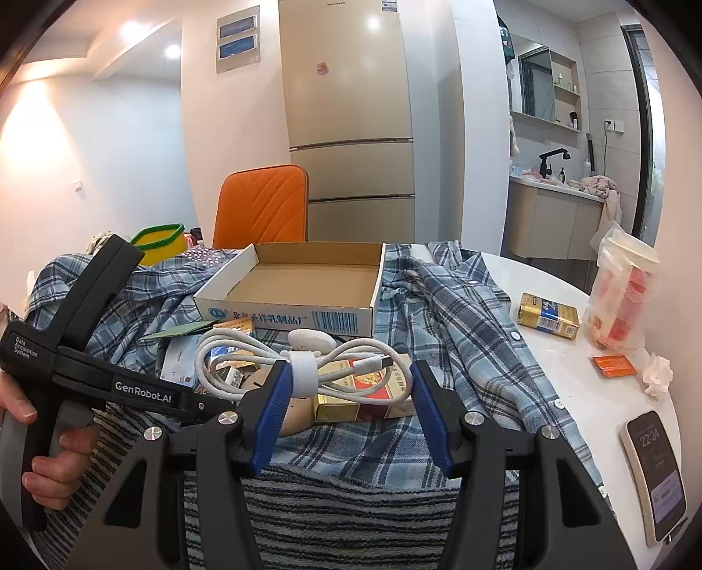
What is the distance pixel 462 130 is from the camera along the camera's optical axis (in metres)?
0.983

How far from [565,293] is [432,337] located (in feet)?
0.934

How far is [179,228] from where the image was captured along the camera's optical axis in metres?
0.492

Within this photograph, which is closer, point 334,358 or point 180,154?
point 334,358

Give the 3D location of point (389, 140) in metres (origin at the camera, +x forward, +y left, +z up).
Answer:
(0.957, -0.157, 0.629)

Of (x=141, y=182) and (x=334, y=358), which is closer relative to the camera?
(x=334, y=358)

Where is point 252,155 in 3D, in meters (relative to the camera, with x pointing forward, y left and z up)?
(1.452, 0.622, 0.886)

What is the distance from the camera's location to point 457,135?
3.496 feet

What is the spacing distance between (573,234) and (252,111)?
2040mm

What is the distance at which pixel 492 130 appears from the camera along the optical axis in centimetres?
92.7

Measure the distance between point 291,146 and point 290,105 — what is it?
189 mm

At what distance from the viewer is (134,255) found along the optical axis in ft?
0.413

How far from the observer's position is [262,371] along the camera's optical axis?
0.211m

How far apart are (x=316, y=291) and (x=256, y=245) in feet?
0.552

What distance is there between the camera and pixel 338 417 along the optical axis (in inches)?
7.29

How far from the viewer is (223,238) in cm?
72.0

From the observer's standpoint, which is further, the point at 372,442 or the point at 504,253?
the point at 504,253

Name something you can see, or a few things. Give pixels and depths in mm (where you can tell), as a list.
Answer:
- striped towel [351, 518]: 101 mm
- gold packet [549, 316]: 262 mm
- bagged cup [623, 294]
- orange chair [263, 206]: 625 mm
- coiled white cable [303, 366]
- phone [654, 474]
